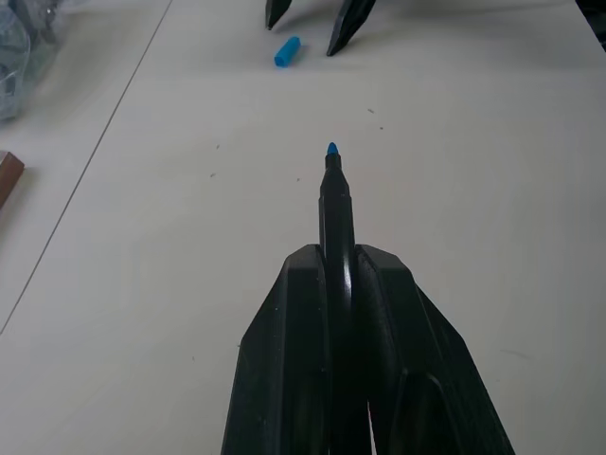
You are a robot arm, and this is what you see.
### what is distance between the marker located at (x=333, y=204) and the point at (x=505, y=349)
Give it in inches. Roughly is fine. Answer in a sentence.
It comes to 5 inches.

### What depth does the camera see the point at (x=80, y=220) at? Give it in inches. Roughly is fine. Tell me briefly.
Somewhere near 10 inches.

### Is the marker located at (x=333, y=204) less than 1.8 inches out from the lens?
No.

### Can you tell how far the point at (x=271, y=54) is from the camera? Give it in inches. Roughly is fine. Tell me briefly.
Somewhere near 13 inches.

### How distant is the point at (x=191, y=240) from the point at (x=80, y=220)? Give it in inches. Roughly is fine. Tell me briefly.
About 4 inches.

### Please tell me the depth of the point at (x=241, y=172) as seen from the camera. Give it in inches. Roughly is fine. Tell me briefly.
Around 10 inches.

